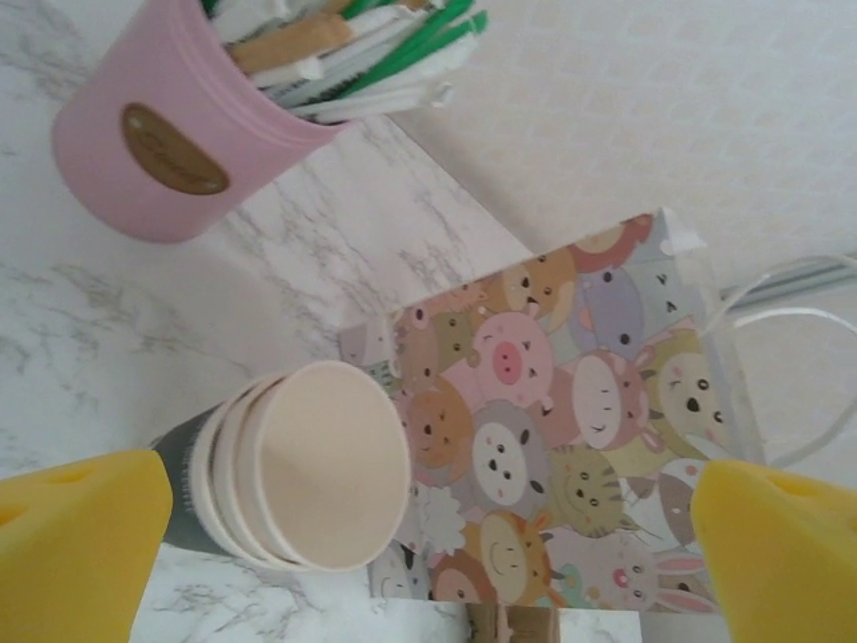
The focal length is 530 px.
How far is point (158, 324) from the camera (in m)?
0.32
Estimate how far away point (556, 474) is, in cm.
30.5
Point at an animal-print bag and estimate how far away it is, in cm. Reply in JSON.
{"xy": [576, 403], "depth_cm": 29.9}
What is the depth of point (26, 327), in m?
0.27
